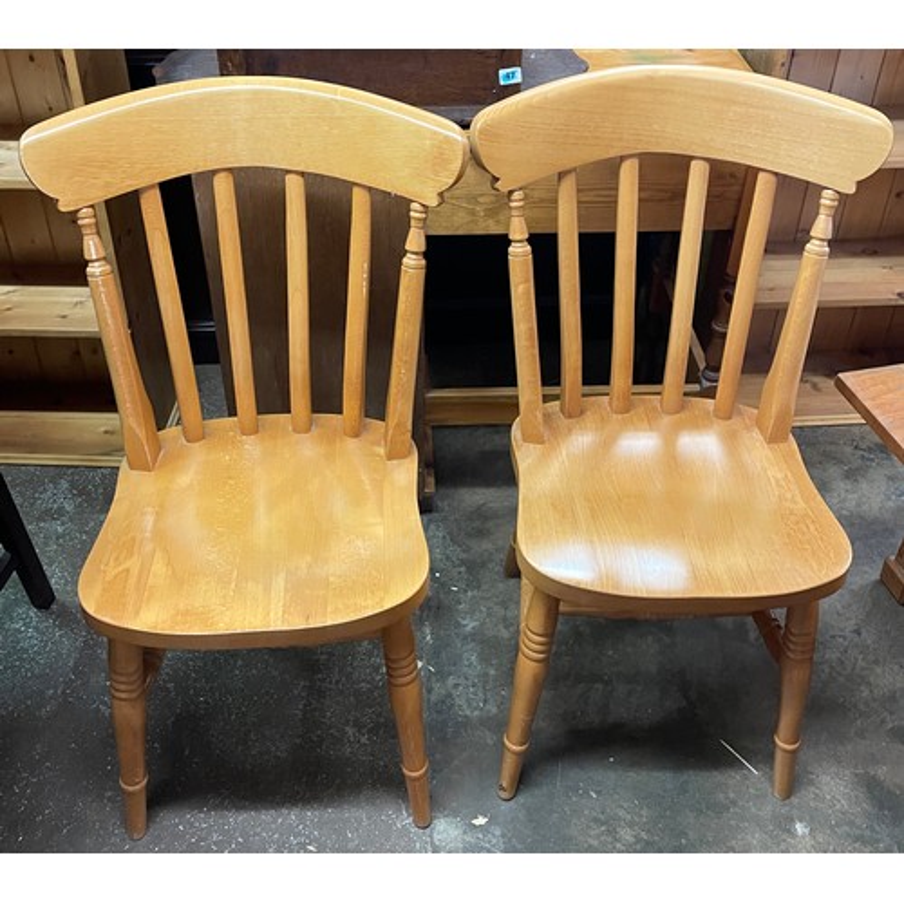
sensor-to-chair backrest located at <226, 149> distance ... 1.54 metres
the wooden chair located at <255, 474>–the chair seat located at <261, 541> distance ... 0.12 metres
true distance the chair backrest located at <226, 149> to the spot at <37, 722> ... 0.81 metres
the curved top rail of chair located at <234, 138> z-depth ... 1.53 metres
